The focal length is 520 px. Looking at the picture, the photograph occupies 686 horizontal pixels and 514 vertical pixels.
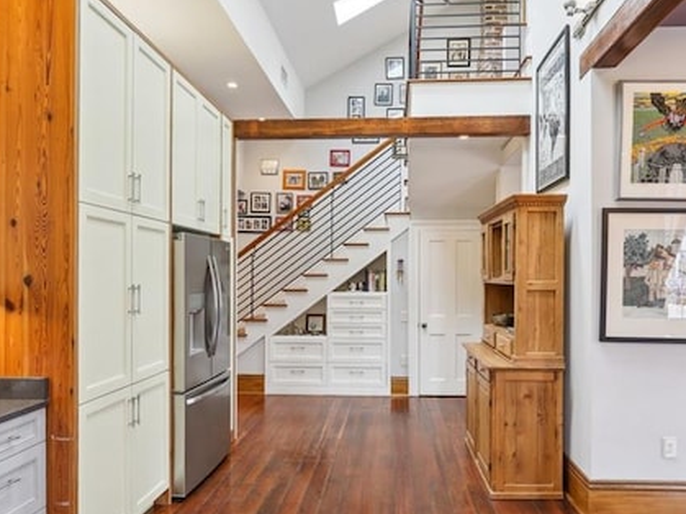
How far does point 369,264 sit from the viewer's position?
21.3 ft

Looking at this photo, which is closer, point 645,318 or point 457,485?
point 645,318

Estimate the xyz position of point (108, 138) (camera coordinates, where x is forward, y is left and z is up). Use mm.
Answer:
(2604, 1136, 579)

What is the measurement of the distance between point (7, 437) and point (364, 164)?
5.56 m

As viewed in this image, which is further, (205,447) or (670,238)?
(205,447)

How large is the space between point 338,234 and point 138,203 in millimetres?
4709

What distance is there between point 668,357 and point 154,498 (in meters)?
3.12

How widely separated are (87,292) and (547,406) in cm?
275

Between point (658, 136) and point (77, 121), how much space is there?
119 inches

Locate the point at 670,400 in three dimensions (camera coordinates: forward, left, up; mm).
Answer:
(2877, -1912, -835)

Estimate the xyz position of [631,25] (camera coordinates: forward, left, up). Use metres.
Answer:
(2.35, -1.35, 1.09)

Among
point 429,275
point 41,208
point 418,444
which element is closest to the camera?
point 41,208

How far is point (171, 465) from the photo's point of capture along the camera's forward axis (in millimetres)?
3289

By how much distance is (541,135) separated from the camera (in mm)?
3990

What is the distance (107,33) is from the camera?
259 centimetres

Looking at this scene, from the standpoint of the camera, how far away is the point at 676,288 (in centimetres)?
286

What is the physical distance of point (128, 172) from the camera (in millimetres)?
2774

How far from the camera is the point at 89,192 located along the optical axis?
2.44 m

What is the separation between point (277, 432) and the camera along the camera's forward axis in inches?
186

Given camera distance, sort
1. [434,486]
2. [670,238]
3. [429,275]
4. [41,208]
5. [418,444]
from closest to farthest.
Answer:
[41,208]
[670,238]
[434,486]
[418,444]
[429,275]

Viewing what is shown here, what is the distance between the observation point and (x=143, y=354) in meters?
2.93

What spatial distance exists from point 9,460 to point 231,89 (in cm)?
440

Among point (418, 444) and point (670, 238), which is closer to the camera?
point (670, 238)
